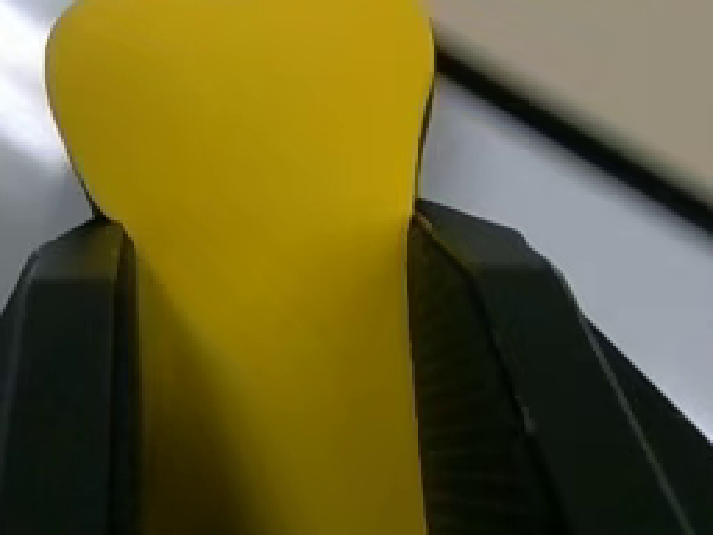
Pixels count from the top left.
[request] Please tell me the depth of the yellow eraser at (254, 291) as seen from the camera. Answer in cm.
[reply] about 9.5 cm
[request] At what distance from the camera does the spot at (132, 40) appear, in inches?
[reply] about 3.8 in
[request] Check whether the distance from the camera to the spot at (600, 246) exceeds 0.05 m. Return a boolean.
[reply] true
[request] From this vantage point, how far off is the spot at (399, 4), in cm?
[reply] about 10.5 cm
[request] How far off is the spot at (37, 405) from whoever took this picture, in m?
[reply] about 0.068 m
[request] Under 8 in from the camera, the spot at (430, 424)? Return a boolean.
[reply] true
